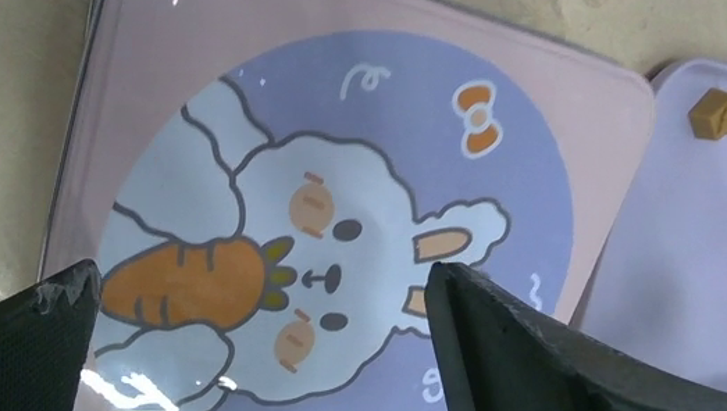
**Question:** Distance to the spot at 419,72 exceeds distance to the spot at 102,293 by how much?
A: 2.3 inches B: 1.1 inches
**Answer:** B

**Question:** Which of the spot at 495,6 and the spot at 348,246 is at the greater distance from the camera?
A: the spot at 348,246 B: the spot at 495,6
**Answer:** B

**Question:** Based on this photo, what's the distance between the spot at 348,246 and the spot at 419,72?
A: 4.6 inches B: 9.2 inches C: 1.2 inches D: 2.3 inches
**Answer:** D

**Question:** From the viewpoint of this shot, is the spot at 68,72 under 10 inches away?
A: Yes B: No
**Answer:** A

**Question:** what's the real distance the spot at 102,293 to the spot at 495,6
A: 14.5 inches B: 26.4 inches C: 8.0 inches D: 48.1 inches
**Answer:** C

